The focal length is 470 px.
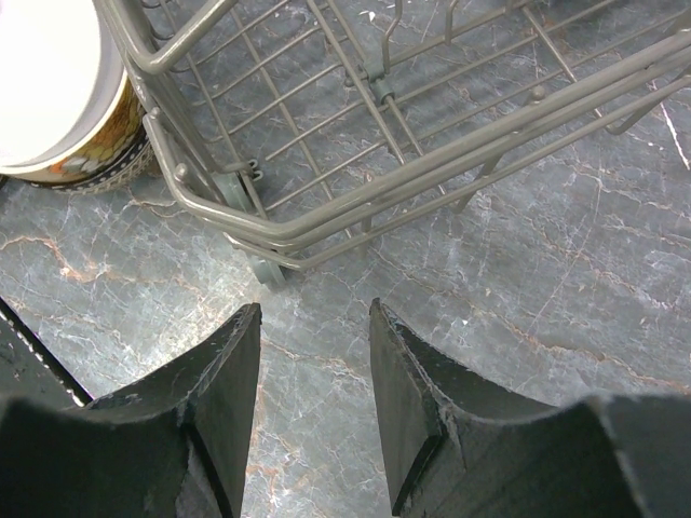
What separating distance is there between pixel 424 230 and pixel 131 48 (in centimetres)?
22.4

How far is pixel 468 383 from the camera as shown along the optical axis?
86 mm

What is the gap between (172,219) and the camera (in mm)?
315

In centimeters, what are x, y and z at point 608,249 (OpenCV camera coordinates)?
(16.6, -0.6, 30.3)

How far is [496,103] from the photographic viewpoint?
1.074 feet

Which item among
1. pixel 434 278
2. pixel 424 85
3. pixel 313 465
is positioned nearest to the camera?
pixel 313 465

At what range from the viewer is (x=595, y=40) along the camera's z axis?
340mm

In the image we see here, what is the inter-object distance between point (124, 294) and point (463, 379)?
0.27 m

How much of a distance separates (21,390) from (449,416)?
0.32 meters

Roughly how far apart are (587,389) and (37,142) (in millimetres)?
333

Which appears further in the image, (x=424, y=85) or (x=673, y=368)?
(x=424, y=85)

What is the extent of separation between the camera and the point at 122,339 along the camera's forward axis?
0.30 meters

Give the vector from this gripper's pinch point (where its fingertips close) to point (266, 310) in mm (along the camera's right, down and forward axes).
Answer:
(-41, 16, 149)

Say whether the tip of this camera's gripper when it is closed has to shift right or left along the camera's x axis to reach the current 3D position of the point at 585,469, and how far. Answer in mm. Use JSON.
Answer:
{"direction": "right", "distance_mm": 28}

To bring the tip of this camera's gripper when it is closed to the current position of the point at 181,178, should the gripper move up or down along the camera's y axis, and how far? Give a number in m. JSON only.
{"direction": "up", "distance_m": 0.044}

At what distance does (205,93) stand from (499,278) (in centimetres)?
24.1

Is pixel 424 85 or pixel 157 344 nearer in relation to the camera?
pixel 157 344

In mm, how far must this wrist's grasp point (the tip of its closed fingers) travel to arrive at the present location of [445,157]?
65

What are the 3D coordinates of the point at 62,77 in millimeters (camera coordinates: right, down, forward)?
(-142, -91, 225)

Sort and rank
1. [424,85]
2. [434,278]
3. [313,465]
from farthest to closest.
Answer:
1. [424,85]
2. [434,278]
3. [313,465]

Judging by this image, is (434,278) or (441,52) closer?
(434,278)

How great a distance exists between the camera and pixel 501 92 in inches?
13.05

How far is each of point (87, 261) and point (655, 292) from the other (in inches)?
14.49

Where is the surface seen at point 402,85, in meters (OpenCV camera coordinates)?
(0.040, -0.124, 0.335)

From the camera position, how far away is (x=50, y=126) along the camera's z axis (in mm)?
224

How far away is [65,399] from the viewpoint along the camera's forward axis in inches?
11.29

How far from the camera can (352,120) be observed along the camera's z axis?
0.33 metres
